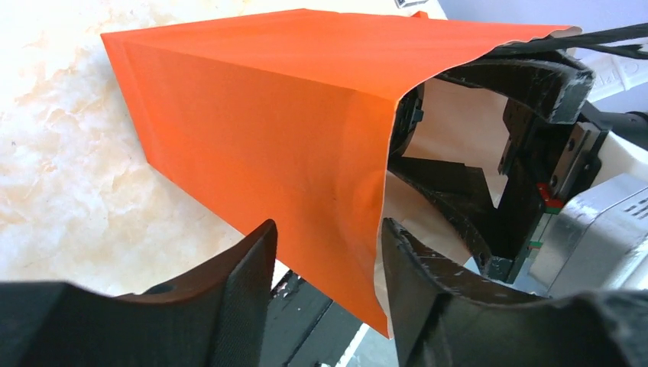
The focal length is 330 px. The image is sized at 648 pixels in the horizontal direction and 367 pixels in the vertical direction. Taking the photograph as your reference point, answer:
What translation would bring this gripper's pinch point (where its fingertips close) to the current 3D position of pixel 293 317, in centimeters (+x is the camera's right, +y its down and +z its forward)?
(-3.9, 12.8, 21.3)

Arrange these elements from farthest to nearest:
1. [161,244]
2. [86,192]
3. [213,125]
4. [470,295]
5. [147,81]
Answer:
[161,244]
[86,192]
[147,81]
[213,125]
[470,295]

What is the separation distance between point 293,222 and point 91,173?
22.0 centimetres

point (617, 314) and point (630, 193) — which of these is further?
point (630, 193)

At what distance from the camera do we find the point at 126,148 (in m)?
0.296

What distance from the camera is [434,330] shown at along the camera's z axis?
3.08 inches

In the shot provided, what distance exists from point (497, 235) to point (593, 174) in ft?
0.220

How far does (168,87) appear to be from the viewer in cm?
19.9

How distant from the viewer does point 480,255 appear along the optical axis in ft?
0.646

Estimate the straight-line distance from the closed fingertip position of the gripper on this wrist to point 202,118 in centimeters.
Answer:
9.6

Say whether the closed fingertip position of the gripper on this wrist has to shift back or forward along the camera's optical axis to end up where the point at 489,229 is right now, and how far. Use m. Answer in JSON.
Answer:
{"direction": "forward", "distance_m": 0.052}

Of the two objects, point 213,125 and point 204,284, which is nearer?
point 204,284

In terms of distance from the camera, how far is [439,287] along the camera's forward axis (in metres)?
0.075

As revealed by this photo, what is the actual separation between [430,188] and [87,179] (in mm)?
279

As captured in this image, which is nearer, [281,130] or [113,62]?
[281,130]

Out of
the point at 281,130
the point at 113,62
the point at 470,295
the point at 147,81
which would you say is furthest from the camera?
the point at 113,62

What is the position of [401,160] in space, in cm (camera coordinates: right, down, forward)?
(5.8, -1.9, 26.4)

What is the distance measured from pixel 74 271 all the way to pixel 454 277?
0.976 feet

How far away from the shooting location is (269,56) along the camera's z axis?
14.8 centimetres

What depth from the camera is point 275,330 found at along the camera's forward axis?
1.140 feet

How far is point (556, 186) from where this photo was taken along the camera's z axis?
0.159 meters

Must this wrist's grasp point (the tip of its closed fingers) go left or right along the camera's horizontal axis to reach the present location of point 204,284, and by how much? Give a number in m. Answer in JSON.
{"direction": "left", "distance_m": 0.029}

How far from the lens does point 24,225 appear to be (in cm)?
24.7

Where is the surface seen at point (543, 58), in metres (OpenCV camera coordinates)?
(0.103, -0.060, 0.158)

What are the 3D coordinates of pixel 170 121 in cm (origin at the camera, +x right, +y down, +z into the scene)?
(-10.6, -4.2, 22.0)

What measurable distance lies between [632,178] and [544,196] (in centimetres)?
4.3
